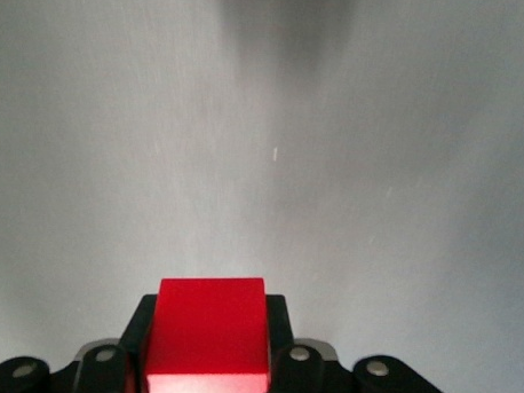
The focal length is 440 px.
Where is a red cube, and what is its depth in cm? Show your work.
Pixel: (208, 375)
Edge pixels: (148, 355), (268, 355)
Size in pixels = 268 - 148 = 120 px
Actual size ≈ 3.3 cm
Depth = focal length · actual size / size in pixels = 440 · 3.3 / 120 = 12.1 cm
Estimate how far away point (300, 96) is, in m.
0.212
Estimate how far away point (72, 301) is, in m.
0.348
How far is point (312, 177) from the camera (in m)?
0.245
